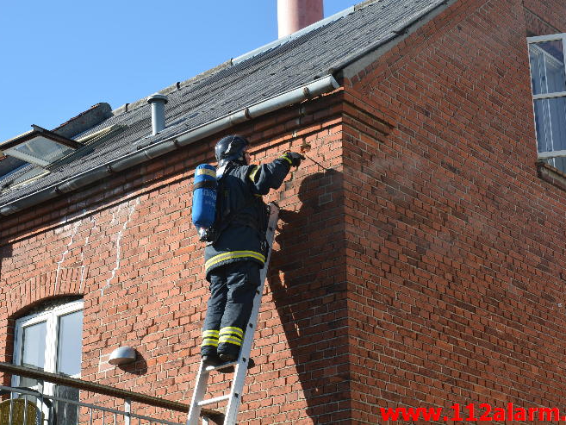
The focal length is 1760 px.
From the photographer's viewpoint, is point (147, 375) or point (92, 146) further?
point (92, 146)

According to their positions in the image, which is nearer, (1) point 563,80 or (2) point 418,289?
(2) point 418,289

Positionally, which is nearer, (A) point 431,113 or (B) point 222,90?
(A) point 431,113

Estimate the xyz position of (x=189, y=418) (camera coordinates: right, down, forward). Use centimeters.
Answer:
(-69, 153, 1306)

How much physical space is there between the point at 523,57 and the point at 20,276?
589 cm

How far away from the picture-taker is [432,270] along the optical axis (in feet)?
49.5

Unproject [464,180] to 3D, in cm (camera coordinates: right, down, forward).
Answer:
(169, -30, 1640)

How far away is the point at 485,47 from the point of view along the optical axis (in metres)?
18.2

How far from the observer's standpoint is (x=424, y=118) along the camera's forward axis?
53.3 ft

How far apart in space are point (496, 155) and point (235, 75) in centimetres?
603

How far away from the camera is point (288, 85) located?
1591cm

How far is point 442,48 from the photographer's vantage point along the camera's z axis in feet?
56.5

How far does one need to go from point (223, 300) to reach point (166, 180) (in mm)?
3242

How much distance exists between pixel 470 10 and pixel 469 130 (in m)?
1.76

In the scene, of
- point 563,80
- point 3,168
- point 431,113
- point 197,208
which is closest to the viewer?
point 197,208

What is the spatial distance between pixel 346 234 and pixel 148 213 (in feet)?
10.2

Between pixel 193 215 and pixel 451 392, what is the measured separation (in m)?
2.71

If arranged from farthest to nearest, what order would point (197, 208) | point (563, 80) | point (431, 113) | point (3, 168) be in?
1. point (3, 168)
2. point (563, 80)
3. point (431, 113)
4. point (197, 208)

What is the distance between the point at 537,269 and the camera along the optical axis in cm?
1701

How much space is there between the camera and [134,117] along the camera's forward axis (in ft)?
79.7

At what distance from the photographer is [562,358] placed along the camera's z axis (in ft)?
55.0

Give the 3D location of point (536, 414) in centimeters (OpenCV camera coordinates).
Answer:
(229, 182, 1590)

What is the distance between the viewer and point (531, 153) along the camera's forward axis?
18.1m
